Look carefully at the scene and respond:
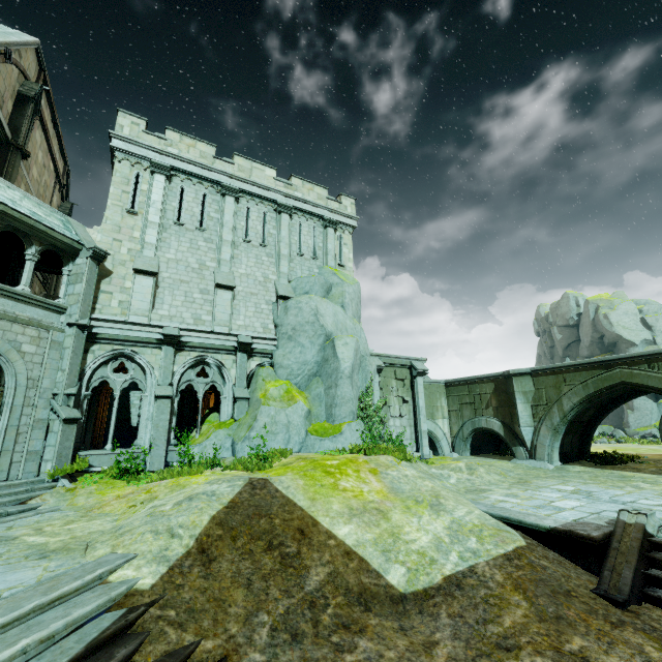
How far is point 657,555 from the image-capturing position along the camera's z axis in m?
6.33

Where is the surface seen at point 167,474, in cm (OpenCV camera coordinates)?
(-572, 500, 1155)

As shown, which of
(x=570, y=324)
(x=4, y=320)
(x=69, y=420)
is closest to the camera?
(x=4, y=320)

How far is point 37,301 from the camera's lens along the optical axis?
1177 centimetres

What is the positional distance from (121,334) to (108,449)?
449 centimetres

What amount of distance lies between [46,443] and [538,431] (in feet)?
69.8

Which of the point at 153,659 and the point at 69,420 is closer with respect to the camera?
the point at 153,659

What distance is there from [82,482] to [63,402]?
9.38ft

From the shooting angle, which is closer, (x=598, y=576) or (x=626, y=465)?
(x=598, y=576)

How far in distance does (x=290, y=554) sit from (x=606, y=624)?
5.42 m

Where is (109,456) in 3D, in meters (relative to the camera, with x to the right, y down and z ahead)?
(-8.45, 4.79, 12.61)

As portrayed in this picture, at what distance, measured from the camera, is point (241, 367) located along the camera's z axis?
15.7 meters

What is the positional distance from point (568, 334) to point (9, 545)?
6047cm

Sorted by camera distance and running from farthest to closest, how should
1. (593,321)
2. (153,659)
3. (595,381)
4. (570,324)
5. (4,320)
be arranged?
(570,324)
(593,321)
(595,381)
(4,320)
(153,659)

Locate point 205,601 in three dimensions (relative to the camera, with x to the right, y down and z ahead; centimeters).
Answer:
(-201, 433, 529)

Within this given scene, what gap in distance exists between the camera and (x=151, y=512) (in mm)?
7758

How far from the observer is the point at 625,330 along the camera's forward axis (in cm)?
4034

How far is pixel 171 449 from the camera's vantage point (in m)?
13.6

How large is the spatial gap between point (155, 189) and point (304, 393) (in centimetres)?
1221

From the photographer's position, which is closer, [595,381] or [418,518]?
[418,518]

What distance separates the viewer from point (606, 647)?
187 inches

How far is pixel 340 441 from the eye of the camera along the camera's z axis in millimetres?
14344

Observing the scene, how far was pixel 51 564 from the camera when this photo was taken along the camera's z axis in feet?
19.0
